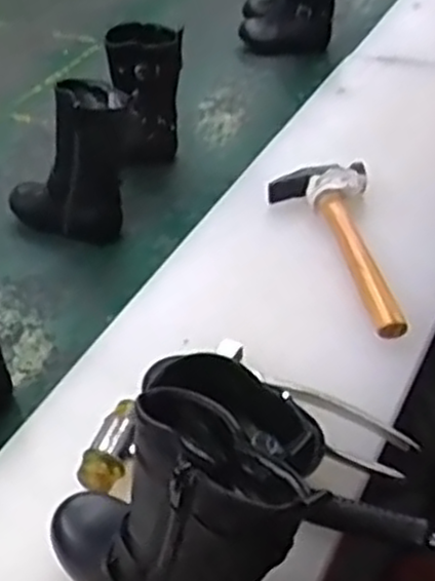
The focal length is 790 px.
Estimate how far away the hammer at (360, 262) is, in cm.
72.1
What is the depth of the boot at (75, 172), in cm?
85.4
